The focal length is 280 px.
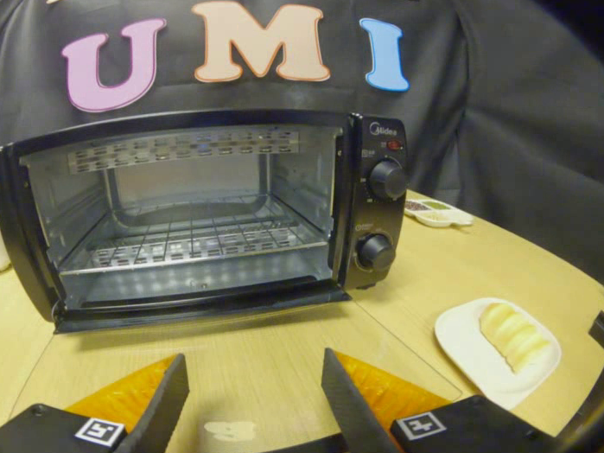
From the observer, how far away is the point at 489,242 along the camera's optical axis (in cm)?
44.5

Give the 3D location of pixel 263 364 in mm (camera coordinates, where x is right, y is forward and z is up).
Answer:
(-27, 202, -127)

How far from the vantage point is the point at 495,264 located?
0.37 m

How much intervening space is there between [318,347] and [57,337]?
0.848 feet

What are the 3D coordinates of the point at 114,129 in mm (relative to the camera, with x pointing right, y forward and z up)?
(-120, 148, 79)

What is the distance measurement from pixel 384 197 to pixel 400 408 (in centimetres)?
20.0

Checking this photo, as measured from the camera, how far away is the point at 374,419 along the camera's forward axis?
0.07 metres

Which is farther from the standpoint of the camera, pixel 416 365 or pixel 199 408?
pixel 416 365

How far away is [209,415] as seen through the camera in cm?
14.7

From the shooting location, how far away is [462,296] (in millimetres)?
304

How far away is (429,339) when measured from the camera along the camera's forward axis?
0.780 feet

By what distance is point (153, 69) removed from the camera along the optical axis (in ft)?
1.72

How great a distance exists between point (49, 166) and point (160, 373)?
0.665 feet

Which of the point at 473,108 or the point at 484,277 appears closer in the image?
the point at 484,277

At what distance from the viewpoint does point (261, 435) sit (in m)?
0.14

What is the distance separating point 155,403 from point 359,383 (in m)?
0.09

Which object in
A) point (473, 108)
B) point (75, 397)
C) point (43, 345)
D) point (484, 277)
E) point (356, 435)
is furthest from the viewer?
point (473, 108)

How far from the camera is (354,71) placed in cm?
68.9

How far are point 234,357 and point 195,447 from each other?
9.8 centimetres

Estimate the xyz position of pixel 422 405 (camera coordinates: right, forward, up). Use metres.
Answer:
(0.051, 0.081, -0.076)

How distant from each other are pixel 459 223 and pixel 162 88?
29.56 inches

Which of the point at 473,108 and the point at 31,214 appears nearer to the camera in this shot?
the point at 31,214

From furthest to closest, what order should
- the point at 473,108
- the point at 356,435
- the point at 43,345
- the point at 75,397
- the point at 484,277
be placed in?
1. the point at 473,108
2. the point at 484,277
3. the point at 43,345
4. the point at 75,397
5. the point at 356,435
